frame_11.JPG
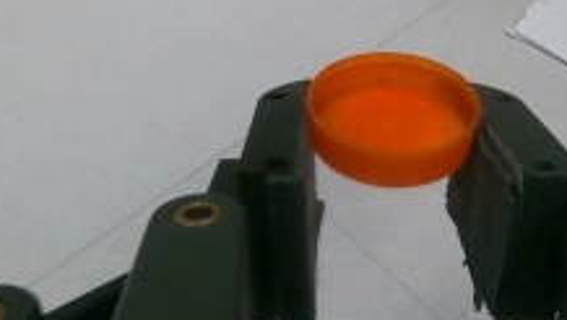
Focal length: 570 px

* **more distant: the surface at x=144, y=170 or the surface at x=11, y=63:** the surface at x=11, y=63
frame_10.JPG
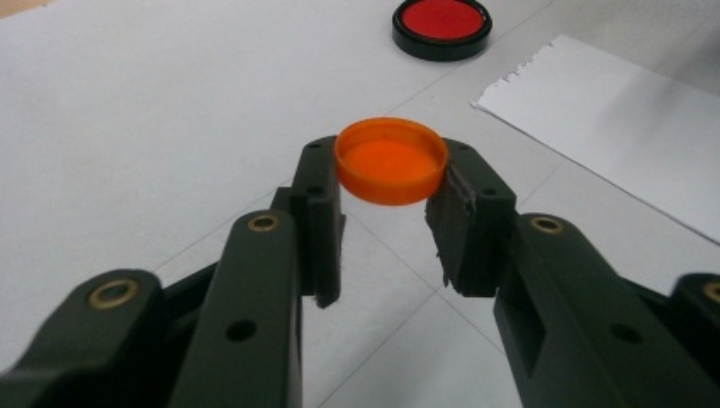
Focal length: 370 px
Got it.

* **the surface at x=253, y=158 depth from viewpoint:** 20.3 centimetres
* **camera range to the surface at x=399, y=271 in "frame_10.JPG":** 16.2 centimetres
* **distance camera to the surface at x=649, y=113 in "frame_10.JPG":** 21.5 centimetres
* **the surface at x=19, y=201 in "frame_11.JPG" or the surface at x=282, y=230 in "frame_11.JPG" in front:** the surface at x=282, y=230 in "frame_11.JPG"
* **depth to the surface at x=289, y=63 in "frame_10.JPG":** 25.3 centimetres
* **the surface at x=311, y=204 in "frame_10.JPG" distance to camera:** 8.1 centimetres
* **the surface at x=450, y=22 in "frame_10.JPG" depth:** 25.5 centimetres
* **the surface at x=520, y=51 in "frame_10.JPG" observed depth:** 25.4 centimetres
